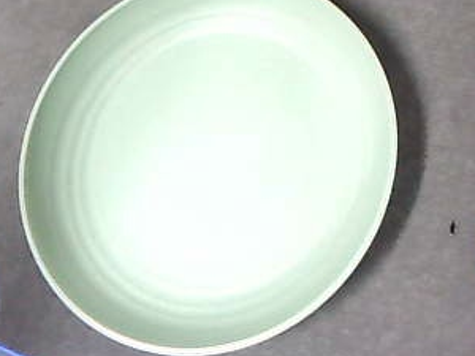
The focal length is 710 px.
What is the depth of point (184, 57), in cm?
39.5
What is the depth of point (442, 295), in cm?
32.4
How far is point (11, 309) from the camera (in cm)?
38.2
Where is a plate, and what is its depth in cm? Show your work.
Location: (208, 160)
Endpoints: (21, 162), (395, 162)
Span in pixels = 395 - 21 = 374 px
Actual span ≈ 19.3 cm
Depth = focal length * actual span / span in pixels = 710 * 19.3 / 374 = 36.6 cm
